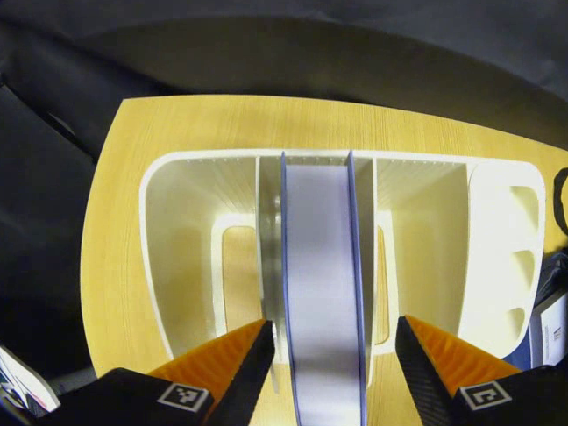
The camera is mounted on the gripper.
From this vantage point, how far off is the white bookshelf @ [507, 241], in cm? 17.0 cm
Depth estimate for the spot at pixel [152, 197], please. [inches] 7.3 in
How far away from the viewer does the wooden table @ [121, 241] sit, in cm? 33.0 cm
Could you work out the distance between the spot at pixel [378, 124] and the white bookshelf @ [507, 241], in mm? 261 mm
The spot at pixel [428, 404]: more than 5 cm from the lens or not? yep
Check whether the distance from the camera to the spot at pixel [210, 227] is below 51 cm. yep
